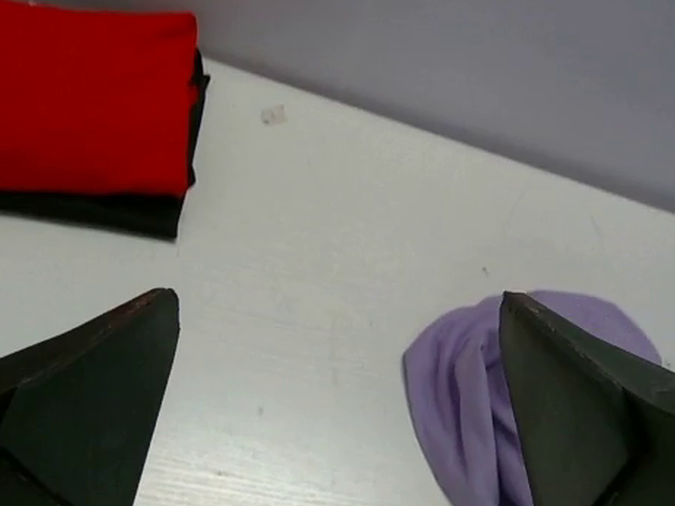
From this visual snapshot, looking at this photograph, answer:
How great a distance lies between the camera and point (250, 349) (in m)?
0.453

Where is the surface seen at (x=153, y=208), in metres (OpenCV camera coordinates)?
(-0.152, -0.037, 0.482)

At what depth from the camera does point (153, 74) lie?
1.613 ft

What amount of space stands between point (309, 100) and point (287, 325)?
0.271 metres

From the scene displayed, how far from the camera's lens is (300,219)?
535 millimetres

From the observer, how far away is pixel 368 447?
0.435m

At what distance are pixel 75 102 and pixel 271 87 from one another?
0.718 ft

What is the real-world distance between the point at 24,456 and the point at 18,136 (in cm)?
41.3

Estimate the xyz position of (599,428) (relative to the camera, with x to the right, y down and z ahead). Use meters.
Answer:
(0.040, 0.027, 0.086)

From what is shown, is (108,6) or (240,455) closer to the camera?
(240,455)

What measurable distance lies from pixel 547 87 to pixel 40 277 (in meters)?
0.507

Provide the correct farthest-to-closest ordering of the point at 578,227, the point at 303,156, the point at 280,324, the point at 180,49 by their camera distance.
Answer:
the point at 578,227
the point at 303,156
the point at 180,49
the point at 280,324

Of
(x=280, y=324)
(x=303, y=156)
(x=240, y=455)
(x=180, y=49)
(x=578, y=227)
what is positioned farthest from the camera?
(x=578, y=227)

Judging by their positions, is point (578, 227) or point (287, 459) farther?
point (578, 227)

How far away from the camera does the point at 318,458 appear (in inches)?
16.58

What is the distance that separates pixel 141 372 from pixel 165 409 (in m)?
0.304

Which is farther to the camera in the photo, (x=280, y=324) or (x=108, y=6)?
(x=108, y=6)

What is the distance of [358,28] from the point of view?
0.569 meters

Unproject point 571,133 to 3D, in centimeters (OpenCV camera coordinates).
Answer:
(26.4, -13.5, 63.7)

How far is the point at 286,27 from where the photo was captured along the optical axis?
578mm

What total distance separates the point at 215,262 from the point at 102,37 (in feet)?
0.739

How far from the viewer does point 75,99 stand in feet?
1.509

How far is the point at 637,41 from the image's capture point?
0.538 metres
